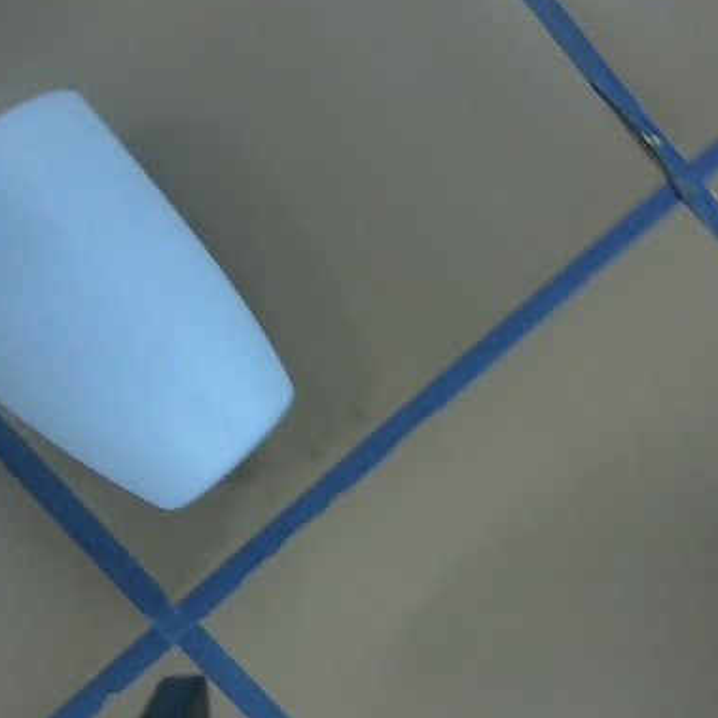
Question: How much more forward travel do the fingers need to be level with the pale blue-white cup located at (x=36, y=258) in m?
Answer: 0.075 m

Question: right shift needed to reach the pale blue-white cup located at (x=36, y=258)?
Answer: nope

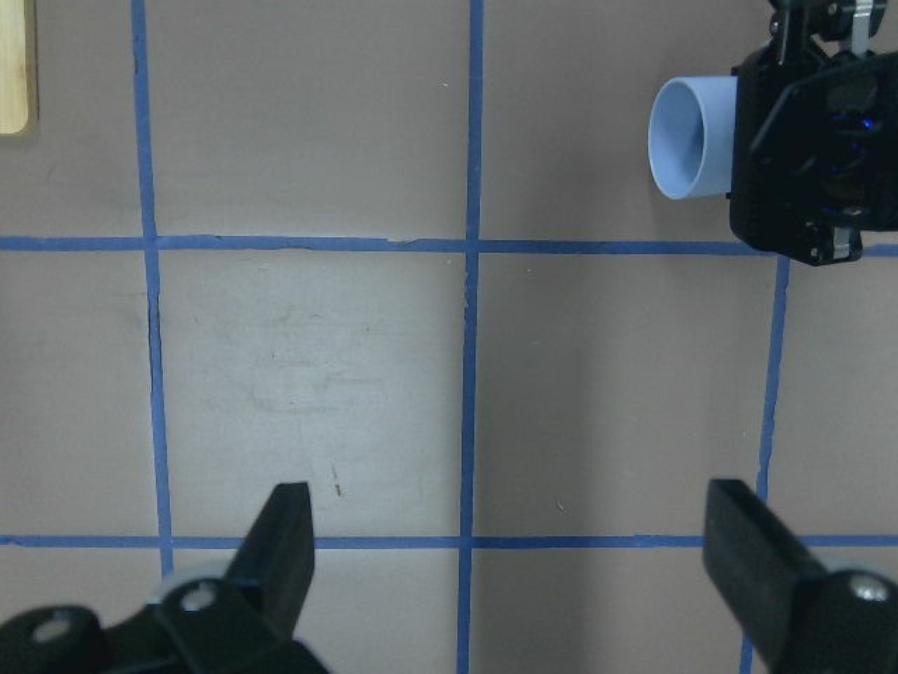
Question: How much more forward travel do the fingers need to be level with the pale blue-white cup located at (x=693, y=111) in m?
Answer: 0.298 m

Question: right shift needed to reach the pale blue-white cup located at (x=693, y=111)?
Answer: yep

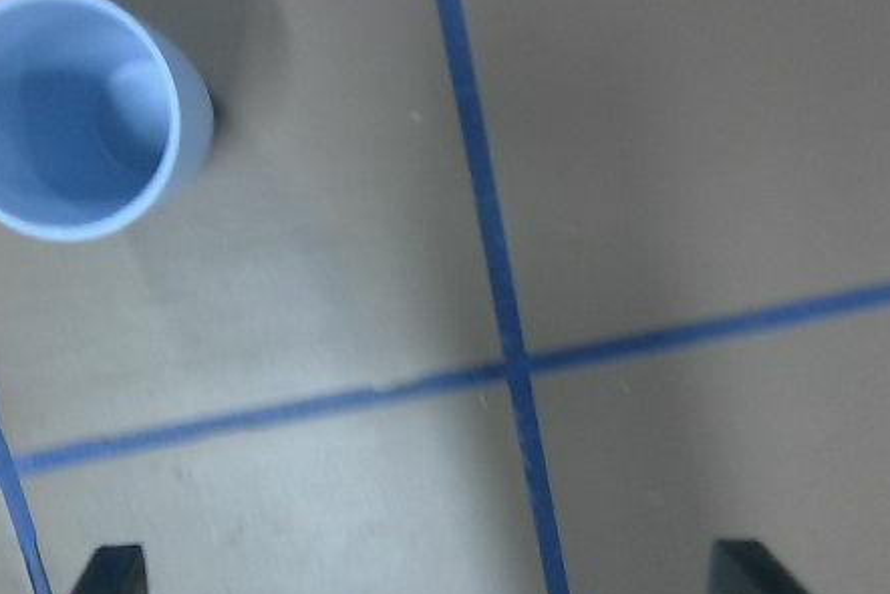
Question: How much more forward travel do the fingers need to be level with the pale blue-white cup located at (x=71, y=111) in m?
Answer: 0.236 m

Question: right shift needed to reach the pale blue-white cup located at (x=71, y=111)?
Answer: nope

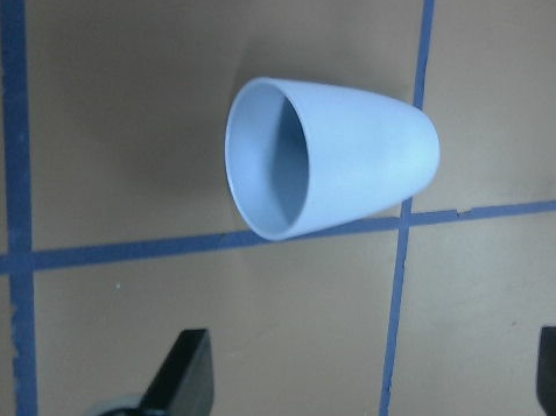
Question: How much more forward travel do the fingers need to be level with the pale blue-white cup located at (x=321, y=155) in m?
Answer: 0.113 m

Question: right shift needed to reach the pale blue-white cup located at (x=321, y=155)?
Answer: nope

